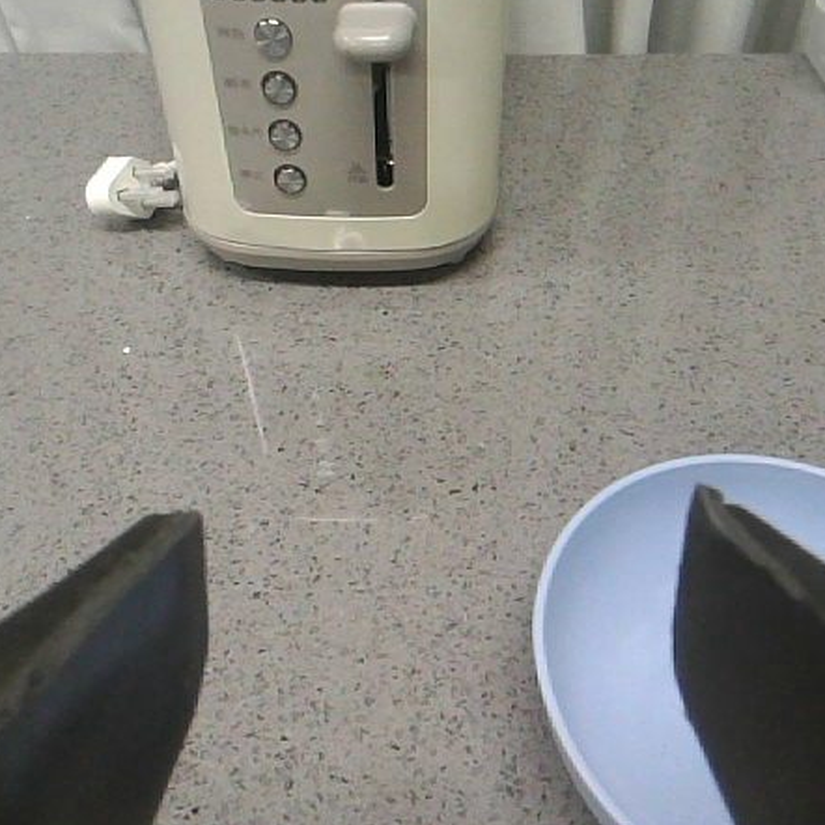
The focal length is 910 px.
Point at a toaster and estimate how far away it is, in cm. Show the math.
Location: (331, 77)
Edge pixels: (165, 109), (501, 109)
Apparent span = 501 - 165 = 336 px
Physical span ≈ 13.9 cm
Distance from the camera = focal length * physical span / apparent span = 910 * 13.9 / 336 = 37.6 cm
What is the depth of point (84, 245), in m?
0.460
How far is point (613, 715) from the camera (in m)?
0.270
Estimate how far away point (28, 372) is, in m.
0.393
